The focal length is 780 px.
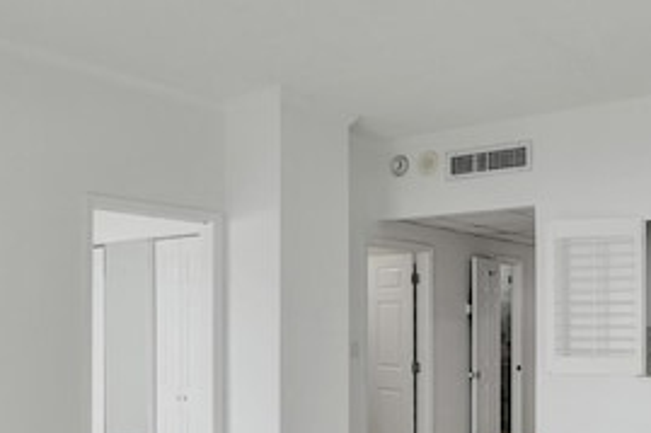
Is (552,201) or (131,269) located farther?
(131,269)

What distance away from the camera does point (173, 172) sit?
4853mm

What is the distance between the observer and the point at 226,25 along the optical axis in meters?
3.92

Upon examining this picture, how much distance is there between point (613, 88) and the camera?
500cm

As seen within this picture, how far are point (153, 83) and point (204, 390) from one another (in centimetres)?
196

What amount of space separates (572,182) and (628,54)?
1.19 m

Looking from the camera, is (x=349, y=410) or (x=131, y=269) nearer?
(x=349, y=410)

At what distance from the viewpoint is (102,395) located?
579 centimetres

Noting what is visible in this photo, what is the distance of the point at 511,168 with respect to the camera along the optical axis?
5683 millimetres

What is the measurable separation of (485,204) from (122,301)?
4.29m

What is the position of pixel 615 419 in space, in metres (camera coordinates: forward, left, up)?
(5.06, -1.89, -1.34)

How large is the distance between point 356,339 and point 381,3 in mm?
3112

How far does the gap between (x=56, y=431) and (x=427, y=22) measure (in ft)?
9.23

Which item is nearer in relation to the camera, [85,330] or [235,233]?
[85,330]

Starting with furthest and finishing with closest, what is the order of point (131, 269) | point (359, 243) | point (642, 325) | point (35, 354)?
point (131, 269) > point (359, 243) > point (642, 325) > point (35, 354)

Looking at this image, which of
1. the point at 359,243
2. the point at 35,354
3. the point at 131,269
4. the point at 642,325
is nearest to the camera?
the point at 35,354

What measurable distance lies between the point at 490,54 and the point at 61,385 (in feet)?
9.54

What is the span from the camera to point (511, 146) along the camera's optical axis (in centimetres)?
570

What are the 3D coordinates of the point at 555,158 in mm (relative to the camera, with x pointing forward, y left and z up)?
(5505, -1559, 371)

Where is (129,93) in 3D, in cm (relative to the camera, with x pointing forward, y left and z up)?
(467, 115, 70)

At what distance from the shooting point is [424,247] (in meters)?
6.91

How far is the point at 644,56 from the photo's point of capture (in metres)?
4.45

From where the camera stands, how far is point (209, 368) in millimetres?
5017
